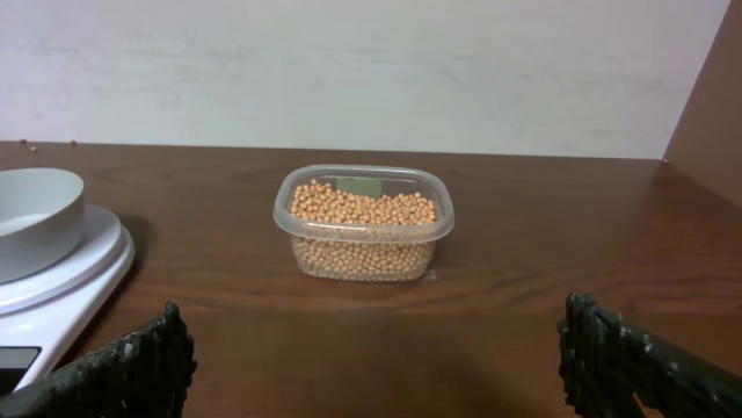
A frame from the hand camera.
Only counting the approach direction, the white scale at (52,301) is forward of the fingertip plane by 0.16 meters.
The pale round bowl at (42,202) lies to the gripper's left.
The side-to-side move that centers the gripper on the white scale at (52,301) is 0.24 meters left.
